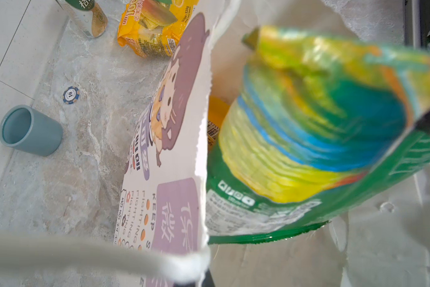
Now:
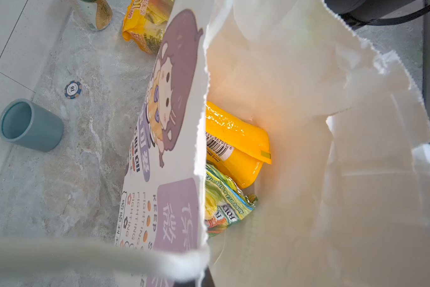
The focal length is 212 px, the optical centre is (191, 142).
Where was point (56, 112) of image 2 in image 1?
[55, 117]
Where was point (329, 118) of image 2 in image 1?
moved
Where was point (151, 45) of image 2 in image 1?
[145, 49]
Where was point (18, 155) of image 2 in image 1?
[18, 160]
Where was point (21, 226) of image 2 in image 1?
[23, 229]
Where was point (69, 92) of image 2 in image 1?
[67, 97]
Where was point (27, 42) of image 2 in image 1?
[26, 51]
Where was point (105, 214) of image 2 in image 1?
[104, 214]
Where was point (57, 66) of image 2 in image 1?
[55, 73]
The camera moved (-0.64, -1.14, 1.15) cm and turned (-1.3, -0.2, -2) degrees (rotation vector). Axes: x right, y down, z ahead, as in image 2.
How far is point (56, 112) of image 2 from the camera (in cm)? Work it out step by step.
In image 1: (55, 117)
Lens distortion: small
Without the rotation = (55, 117) rotated by (1.3, 0.2, 2) degrees = (57, 107)
Parallax in y = 107 − 112 = -5 px, too small to triangulate
Estimated depth ≈ 45.5 cm
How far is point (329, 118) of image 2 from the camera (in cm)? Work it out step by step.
In image 1: it moved, so can't triangulate
Estimated depth ≈ 18.9 cm
